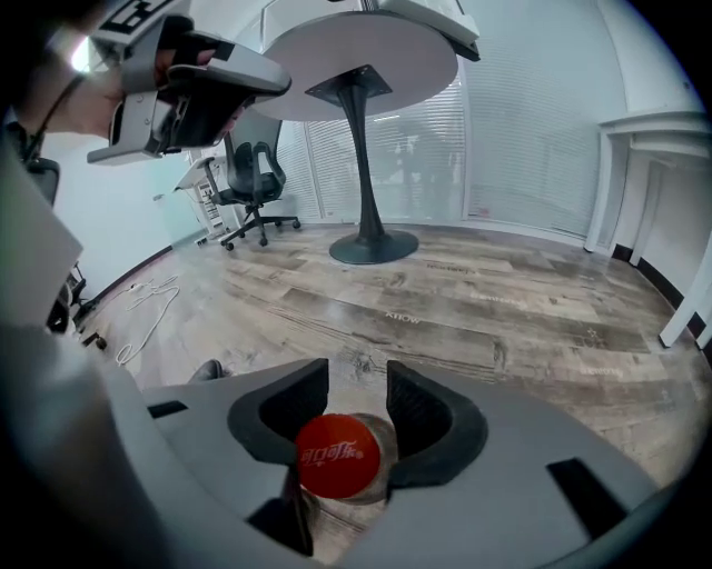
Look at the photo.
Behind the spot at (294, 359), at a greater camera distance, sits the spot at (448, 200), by 48.3 cm.
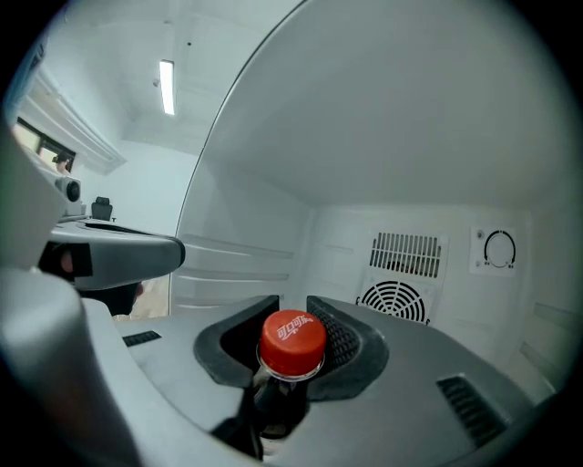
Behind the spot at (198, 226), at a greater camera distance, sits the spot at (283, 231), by 8.6 cm.
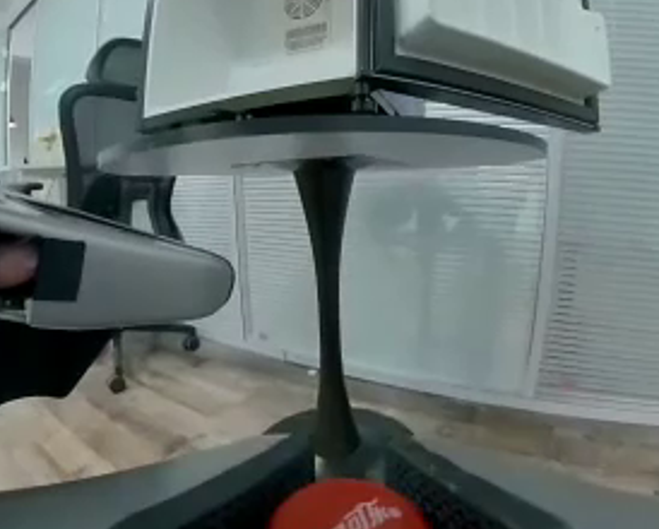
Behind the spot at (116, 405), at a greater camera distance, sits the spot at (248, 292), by 30.6 cm.
